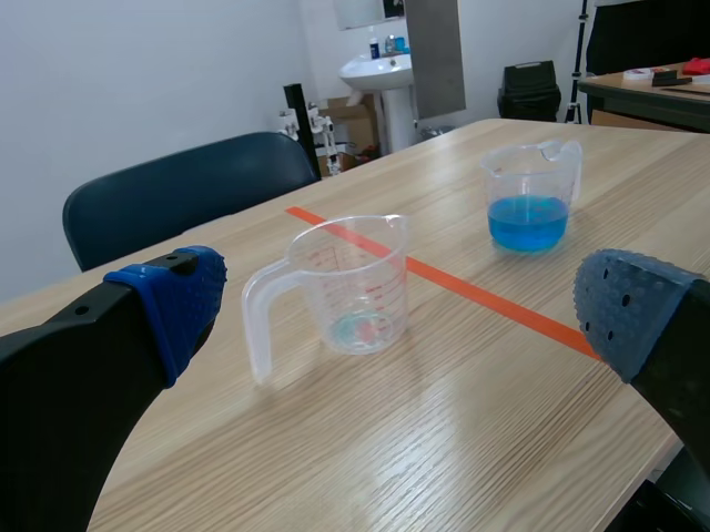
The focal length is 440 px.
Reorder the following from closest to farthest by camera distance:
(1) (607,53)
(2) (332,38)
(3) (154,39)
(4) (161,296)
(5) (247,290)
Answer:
1. (4) (161,296)
2. (5) (247,290)
3. (1) (607,53)
4. (3) (154,39)
5. (2) (332,38)

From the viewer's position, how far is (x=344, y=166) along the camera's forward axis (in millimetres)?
2550

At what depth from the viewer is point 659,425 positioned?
251 mm

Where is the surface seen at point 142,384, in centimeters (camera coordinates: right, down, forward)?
(-4.2, 2.1, 8.3)

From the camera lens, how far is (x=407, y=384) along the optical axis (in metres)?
0.312

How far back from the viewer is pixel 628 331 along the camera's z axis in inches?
3.54

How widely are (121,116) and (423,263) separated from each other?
1.888 metres

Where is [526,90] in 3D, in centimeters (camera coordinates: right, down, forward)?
(89.7, -98.4, 231.6)

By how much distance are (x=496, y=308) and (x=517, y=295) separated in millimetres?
29

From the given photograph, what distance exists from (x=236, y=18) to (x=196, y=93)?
1.418ft

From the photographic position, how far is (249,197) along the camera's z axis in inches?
30.00

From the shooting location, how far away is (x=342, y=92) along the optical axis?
2.673 meters

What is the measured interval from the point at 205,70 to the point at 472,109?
5.022ft

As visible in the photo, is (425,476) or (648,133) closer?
(425,476)

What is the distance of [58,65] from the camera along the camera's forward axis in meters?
1.656

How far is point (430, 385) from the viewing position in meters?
0.307

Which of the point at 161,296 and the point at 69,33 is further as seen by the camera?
the point at 69,33

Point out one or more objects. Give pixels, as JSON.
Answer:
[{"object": "clear beaker", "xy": [350, 288]}, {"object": "blue beaker", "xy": [531, 200]}, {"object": "plate", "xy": [433, 57]}]
